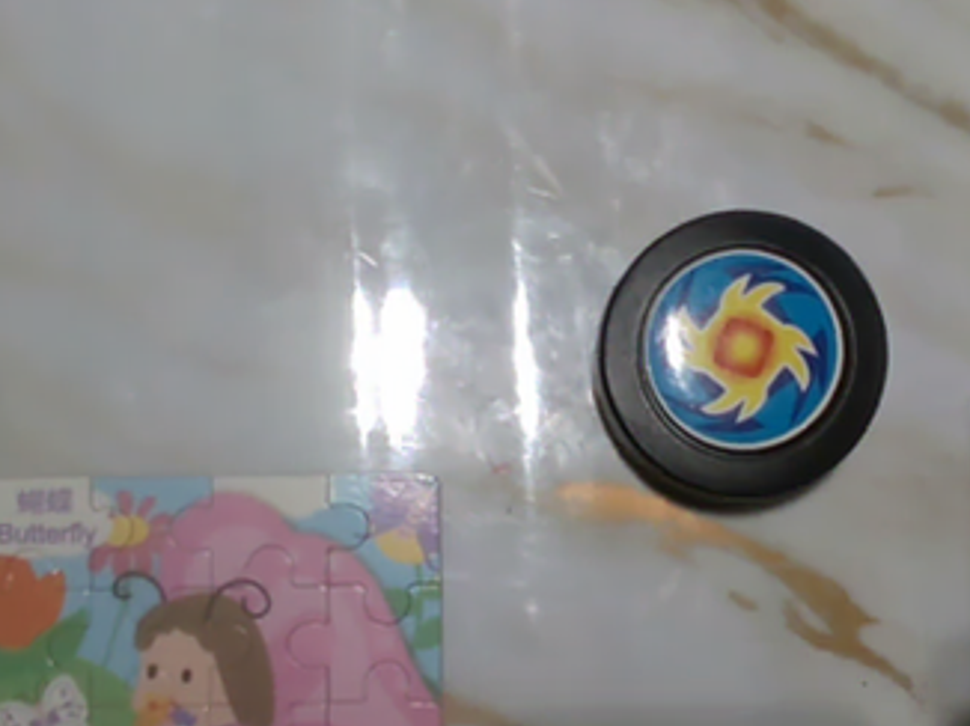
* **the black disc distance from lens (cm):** 33.5
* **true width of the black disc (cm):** 7.2
